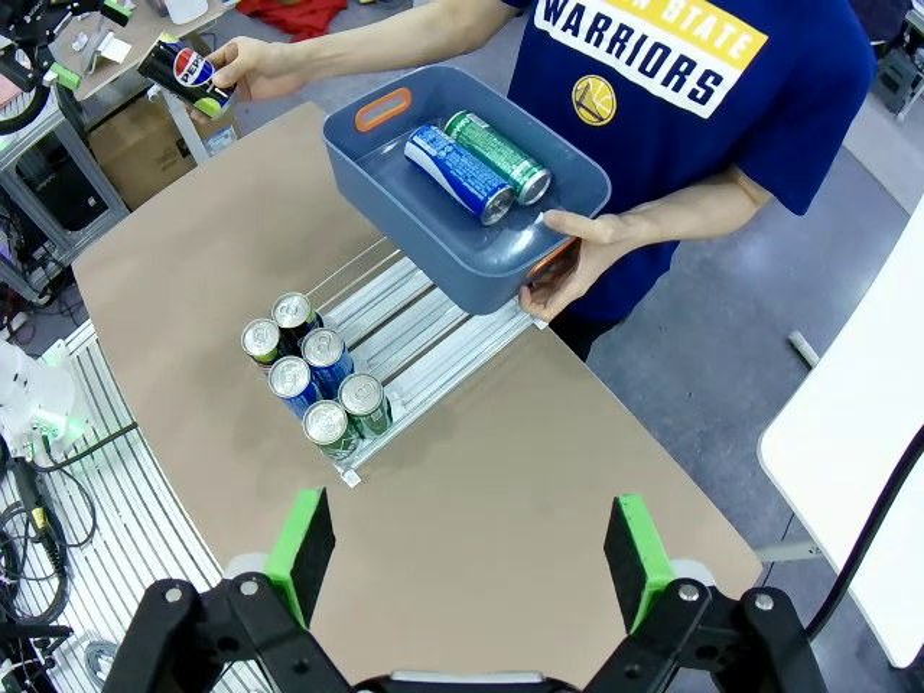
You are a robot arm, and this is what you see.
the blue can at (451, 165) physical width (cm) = 5
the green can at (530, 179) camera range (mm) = 540
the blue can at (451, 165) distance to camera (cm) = 54
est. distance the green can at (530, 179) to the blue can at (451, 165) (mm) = 87
